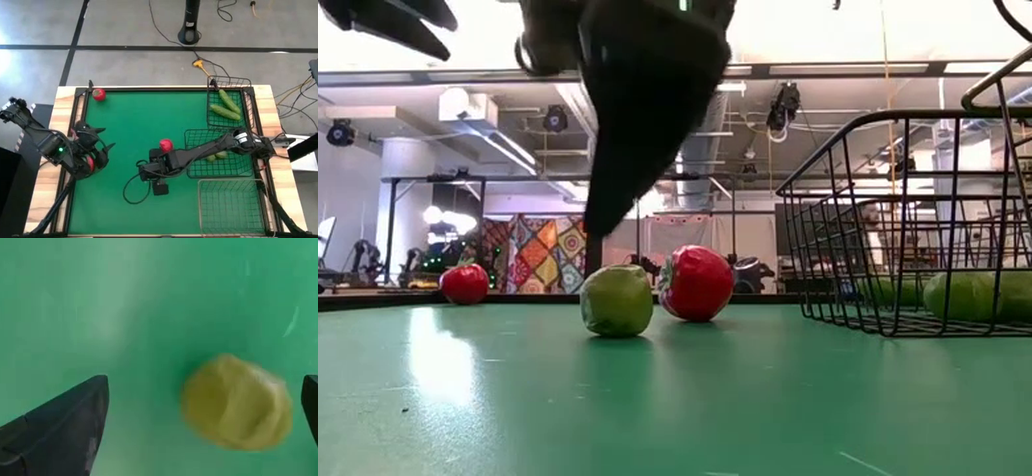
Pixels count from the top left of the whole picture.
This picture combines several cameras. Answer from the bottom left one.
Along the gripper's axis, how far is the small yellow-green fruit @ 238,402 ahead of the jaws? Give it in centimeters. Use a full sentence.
The along-axis distance from the fingertips to the small yellow-green fruit @ 238,402 works out to 3.1 cm.
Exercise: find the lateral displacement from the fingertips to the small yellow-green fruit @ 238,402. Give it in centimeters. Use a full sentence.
To line the gripper up with the small yellow-green fruit @ 238,402, it needs to move 1.5 cm right.
